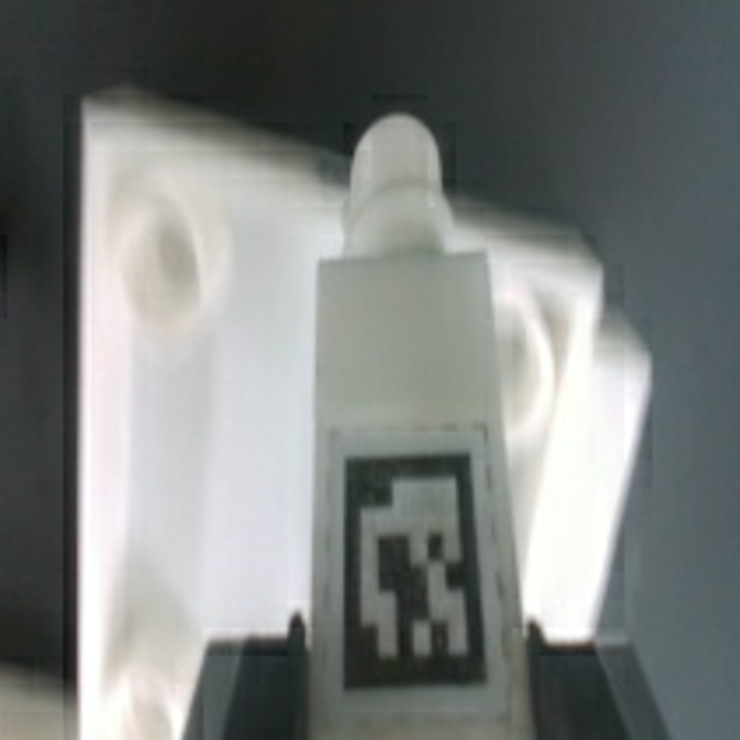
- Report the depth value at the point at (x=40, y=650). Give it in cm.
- around 25.3 cm
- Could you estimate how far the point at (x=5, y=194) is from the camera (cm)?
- around 20.9 cm
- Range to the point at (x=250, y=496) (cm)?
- around 22.9 cm
